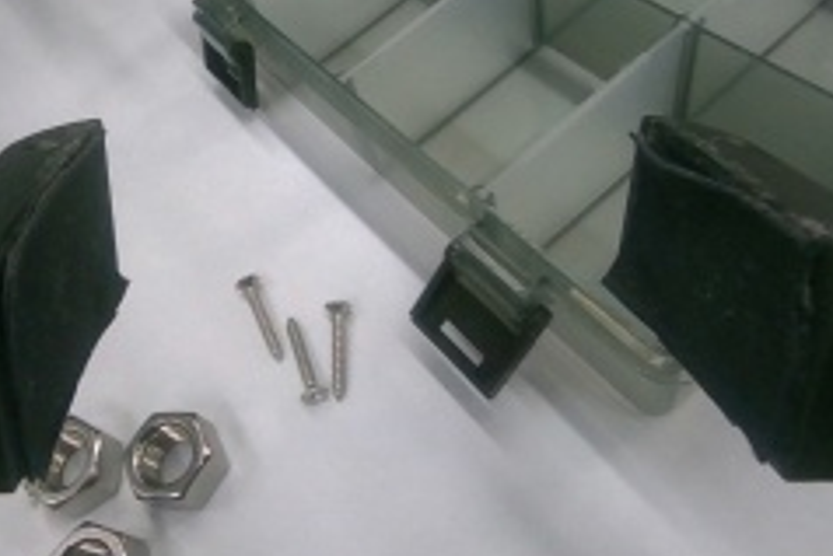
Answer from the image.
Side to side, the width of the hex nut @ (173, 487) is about two centimetres.
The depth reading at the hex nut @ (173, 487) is seventeen centimetres.
